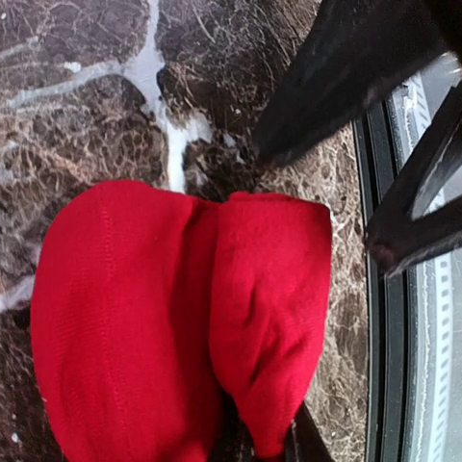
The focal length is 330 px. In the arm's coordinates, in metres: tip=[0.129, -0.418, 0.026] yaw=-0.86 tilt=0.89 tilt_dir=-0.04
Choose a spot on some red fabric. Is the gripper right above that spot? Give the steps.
Red fabric: pixel (173, 298)
Where the gripper would land: (241, 394)
Error right in the picture: about -0.029 m
Error up in the picture: about 0.033 m
Picture right, in the arm's axes = (cos(yaw), sin(yaw)) = (cos(-0.86), sin(-0.86)) = (0.652, -0.758)
Picture up, in the arm's axes = (-sin(yaw), cos(yaw)) = (0.758, 0.652)
Move = error right * picture right + error up * picture up = -0.029 * (0.652, -0.758) + 0.033 * (0.758, 0.652) = (0.006, 0.043) m
New position = tip + move = (0.129, -0.418) + (0.006, 0.043) = (0.135, -0.375) m
Length of the move = sqrt(0.006^2 + 0.043^2) = 0.043 m
Lined up (within 0.02 m)? 0.043 >= 0.02, so no
